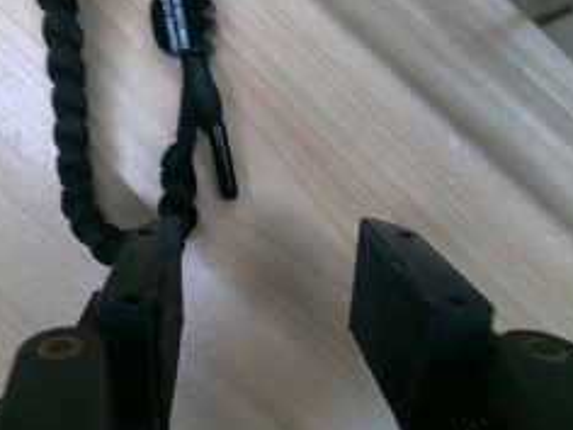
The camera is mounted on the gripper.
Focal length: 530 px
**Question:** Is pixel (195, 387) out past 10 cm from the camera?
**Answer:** yep

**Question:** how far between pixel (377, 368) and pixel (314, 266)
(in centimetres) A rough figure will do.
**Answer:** 4 cm

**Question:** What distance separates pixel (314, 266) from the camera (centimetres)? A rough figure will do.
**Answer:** 13 cm

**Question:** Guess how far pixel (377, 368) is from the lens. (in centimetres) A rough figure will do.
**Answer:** 9 cm

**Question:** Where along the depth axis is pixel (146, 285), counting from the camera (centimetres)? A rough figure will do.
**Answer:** 7 cm

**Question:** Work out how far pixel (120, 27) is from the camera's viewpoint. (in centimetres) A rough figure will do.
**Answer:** 12 cm

